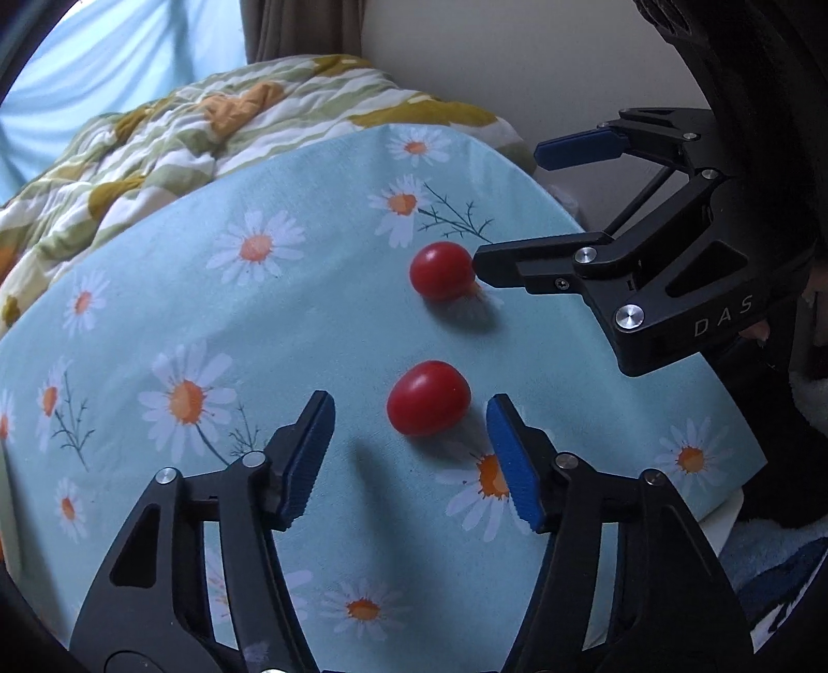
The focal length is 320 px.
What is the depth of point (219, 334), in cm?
14.3
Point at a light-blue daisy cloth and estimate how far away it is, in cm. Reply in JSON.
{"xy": [191, 337], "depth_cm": 13.9}
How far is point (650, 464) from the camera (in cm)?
13.4
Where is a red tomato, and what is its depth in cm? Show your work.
Pixel: (429, 400)
Opposite edges: (398, 430), (457, 371)
Apparent span = sqrt((457 - 398)^2 + (430 - 371)^2) = 83 px
True span ≈ 3.4 cm
Depth = focal length * true span / apparent span = 320 * 3.4 / 83 = 13.1 cm
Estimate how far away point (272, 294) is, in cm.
15.8
